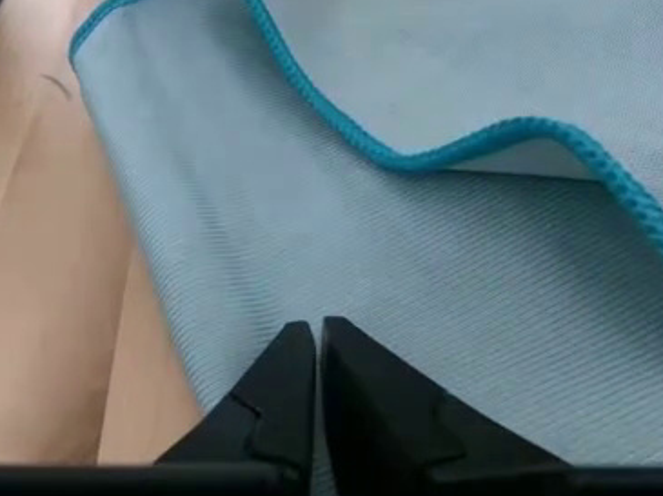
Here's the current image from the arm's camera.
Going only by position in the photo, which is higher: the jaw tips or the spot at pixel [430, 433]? In the photo, the jaw tips appear higher than the spot at pixel [430, 433].
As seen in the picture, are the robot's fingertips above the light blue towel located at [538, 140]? No.
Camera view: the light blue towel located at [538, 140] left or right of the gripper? Right, no doubt.
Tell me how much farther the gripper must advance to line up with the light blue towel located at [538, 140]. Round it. The light blue towel located at [538, 140]: 1 cm.
